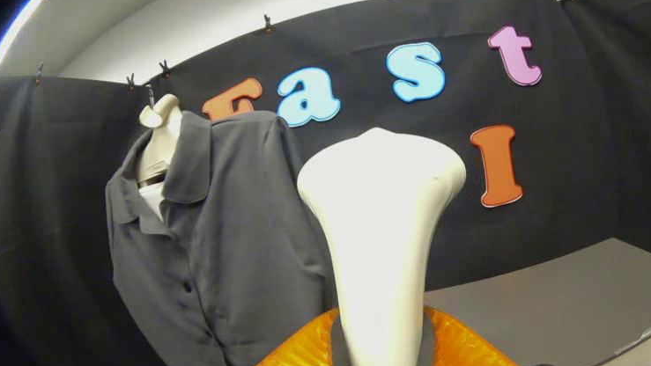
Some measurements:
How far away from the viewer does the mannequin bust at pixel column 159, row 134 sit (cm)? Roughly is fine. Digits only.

41

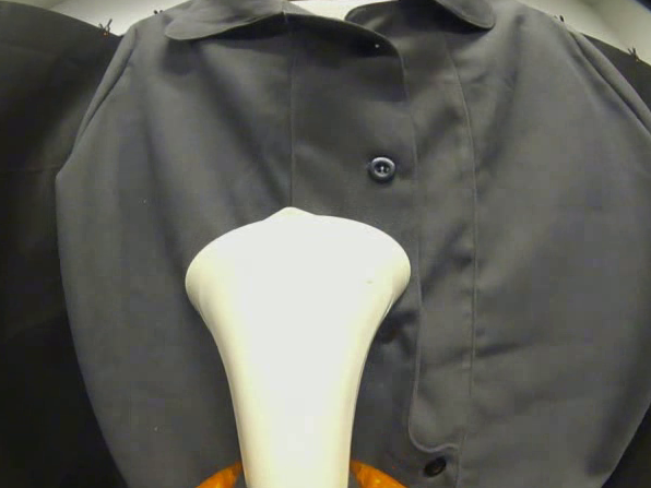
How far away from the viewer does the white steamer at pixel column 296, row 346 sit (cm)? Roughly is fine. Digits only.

12

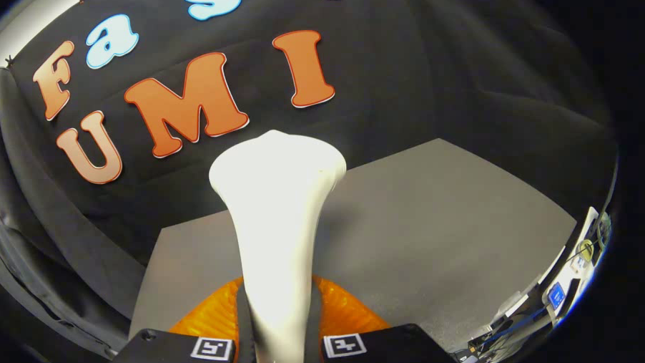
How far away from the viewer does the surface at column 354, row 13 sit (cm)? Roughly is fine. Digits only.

51

